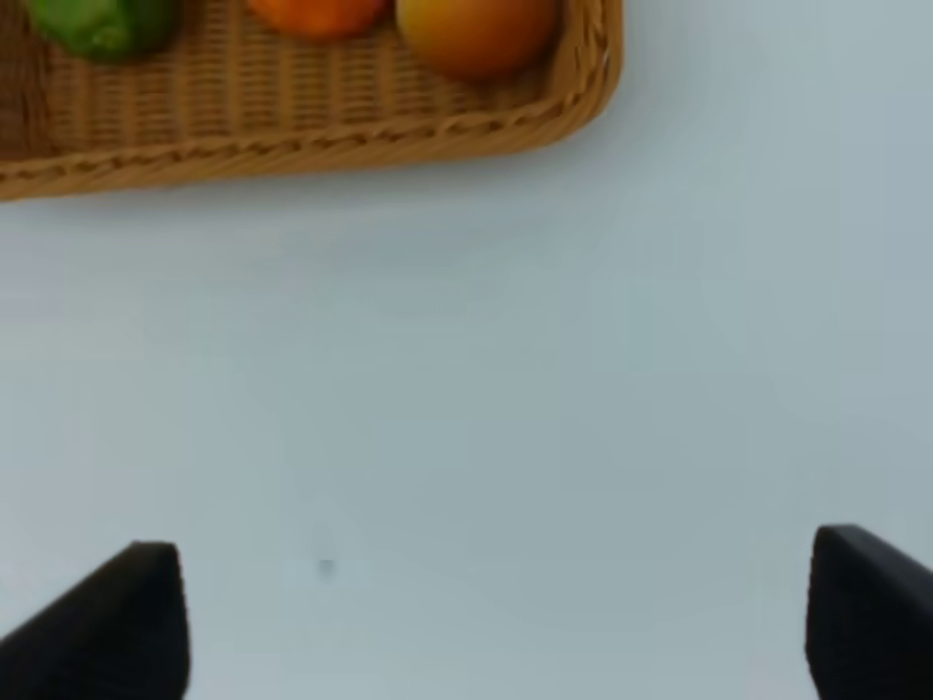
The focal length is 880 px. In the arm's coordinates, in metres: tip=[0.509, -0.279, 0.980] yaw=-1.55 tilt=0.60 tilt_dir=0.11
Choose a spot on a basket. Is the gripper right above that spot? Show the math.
Basket: pixel (244, 101)
Spot straight below the gripper: (510, 551)
Offset right in the picture: about -0.122 m
Offset up in the picture: about 0.209 m
Picture right, in the arm's axes = (cos(yaw), sin(yaw)) = (cos(-1.55), sin(-1.55)) = (0.021, -1.000)
Picture up, in the arm's axes = (-sin(yaw), cos(yaw)) = (1.000, 0.021)
Move = offset right * picture right + offset up * picture up = -0.122 * (0.021, -1.000) + 0.209 * (1.000, 0.021) = (0.206, 0.126) m
Target = tip + move = (0.509, -0.279) + (0.206, 0.126) = (0.715, -0.153) m
Distance to move = sqrt(0.206^2 + 0.126^2) = 0.241 m
Lined up (within 0.02 m)? 0.241 >= 0.02, so no
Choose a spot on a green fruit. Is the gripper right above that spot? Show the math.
Green fruit: pixel (102, 29)
Spot straight below the gripper: (510, 551)
Offset right in the picture: about -0.170 m
Offset up in the picture: about 0.221 m
Picture right, in the arm's axes = (cos(yaw), sin(yaw)) = (cos(-1.55), sin(-1.55)) = (0.021, -1.000)
Picture up, in the arm's axes = (-sin(yaw), cos(yaw)) = (1.000, 0.021)
Move = offset right * picture right + offset up * picture up = -0.170 * (0.021, -1.000) + 0.221 * (1.000, 0.021) = (0.217, 0.175) m
Target = tip + move = (0.509, -0.279) + (0.217, 0.175) = (0.726, -0.104) m
Distance to move = sqrt(0.217^2 + 0.175^2) = 0.279 m
Lined up (within 0.02 m)? 0.279 >= 0.02, so no
